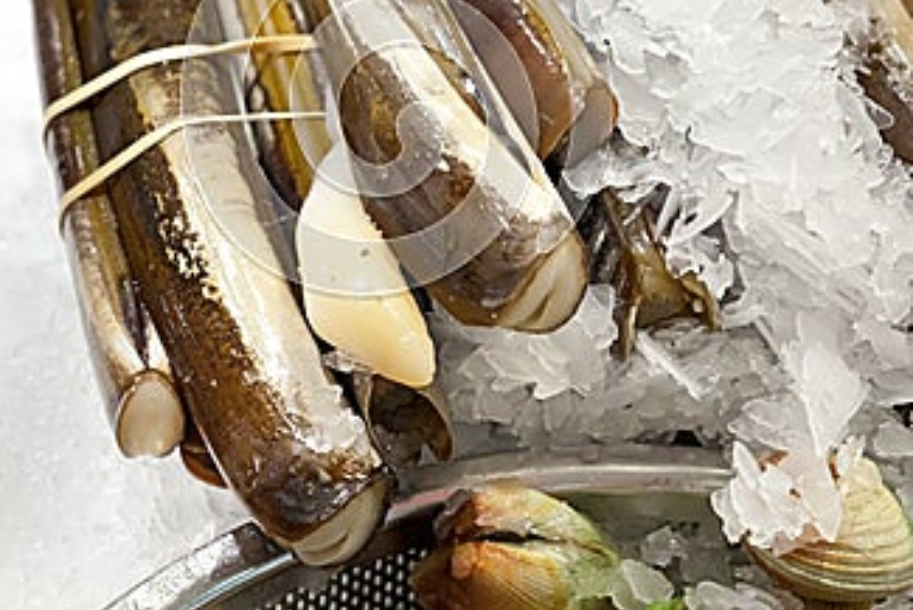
How much distance separates the camera from the razor clam at (184, 226), in centimetres? Answer in JSON.
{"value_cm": 51.8}
